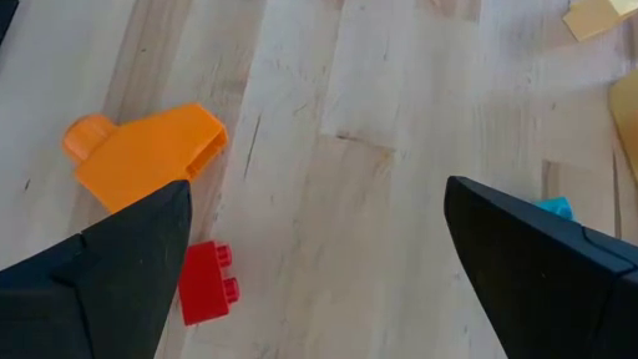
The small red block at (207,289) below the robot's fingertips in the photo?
Yes.

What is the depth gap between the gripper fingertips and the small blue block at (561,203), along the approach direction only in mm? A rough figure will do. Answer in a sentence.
Only counting the approach direction, the small blue block at (561,203) is forward of the fingertip plane by 86 mm.

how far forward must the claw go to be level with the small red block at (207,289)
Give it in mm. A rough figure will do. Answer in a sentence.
Along the tool axis, the small red block at (207,289) sits beyond the tool tip by 44 mm.

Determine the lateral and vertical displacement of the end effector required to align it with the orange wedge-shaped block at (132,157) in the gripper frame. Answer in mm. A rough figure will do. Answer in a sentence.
The alignment correction needed for the orange wedge-shaped block at (132,157) in the gripper frame is 83 mm left and 20 mm down.

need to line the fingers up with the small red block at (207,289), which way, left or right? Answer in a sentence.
To grasp the small red block at (207,289), the jaws have to slide left.

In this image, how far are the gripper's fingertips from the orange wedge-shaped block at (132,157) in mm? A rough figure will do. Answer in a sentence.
Distance from the claw tips to the orange wedge-shaped block at (132,157) is estimated at 114 mm.

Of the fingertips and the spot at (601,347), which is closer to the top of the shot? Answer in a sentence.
The fingertips are closer to the top edge than the spot at (601,347).

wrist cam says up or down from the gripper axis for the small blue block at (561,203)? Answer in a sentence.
In the gripper's camera frame, the direction toward the small blue block at (561,203) is down.

